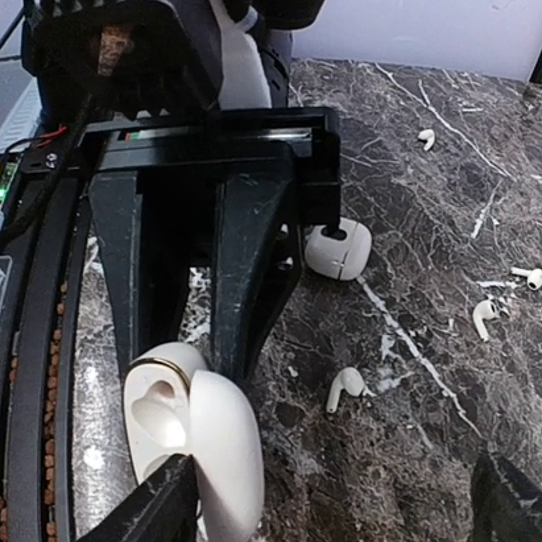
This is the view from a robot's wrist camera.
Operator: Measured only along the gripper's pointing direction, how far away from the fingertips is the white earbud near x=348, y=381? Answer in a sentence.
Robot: The approach-axis offset between the TCP and the white earbud near x=348, y=381 is 139 millimeters.
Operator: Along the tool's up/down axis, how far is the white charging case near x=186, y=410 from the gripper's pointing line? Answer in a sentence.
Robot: Looking through the wrist camera, the vertical separation between the gripper's forward line and the white charging case near x=186, y=410 is 5 millimeters up.
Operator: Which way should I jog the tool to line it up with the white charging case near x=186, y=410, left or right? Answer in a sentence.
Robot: For alignment with the white charging case near x=186, y=410, the direction of travel is left.
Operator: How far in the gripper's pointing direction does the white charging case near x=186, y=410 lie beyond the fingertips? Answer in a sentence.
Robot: The axial distance from the jaws to the white charging case near x=186, y=410 is 15 millimeters.
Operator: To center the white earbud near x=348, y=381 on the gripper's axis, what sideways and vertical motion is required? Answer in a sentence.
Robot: The alignment correction needed for the white earbud near x=348, y=381 in the gripper's own frame is 8 millimeters right and 94 millimeters down.
